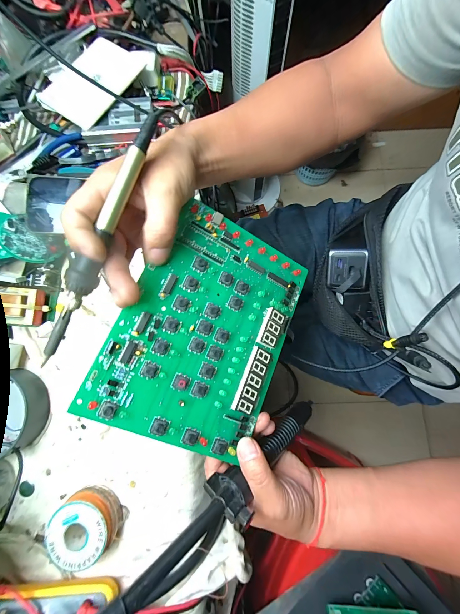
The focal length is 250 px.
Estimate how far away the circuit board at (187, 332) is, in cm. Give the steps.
Opposite edges: (257, 238), (148, 437)
True size across the line of sight ≈ 21.8 cm
Size in pixels = √((257 - 148)² + (437 - 238)²) = 227 px
Distance from the camera = focal length · true size / size in pixels = 250 · 21.8 / 227 = 24.0 cm
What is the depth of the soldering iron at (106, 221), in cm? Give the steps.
Opposite edges: (173, 111), (41, 366)
True size across the line of sight ≈ 21.5 cm
Size in pixels = √((173 - 41)² + (366 - 111)²) = 287 px
Distance from the camera = focal length · true size / size in pixels = 250 · 21.5 / 287 = 18.7 cm
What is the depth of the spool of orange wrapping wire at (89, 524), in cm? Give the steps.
Opposite edges: (116, 495), (50, 561)
True size across the line of sight ≈ 10.6 cm
Size in pixels = √((116 - 50)² + (561 - 495)²) = 93 px
Distance from the camera = focal length · true size / size in pixels = 250 · 10.6 / 93 = 28.5 cm
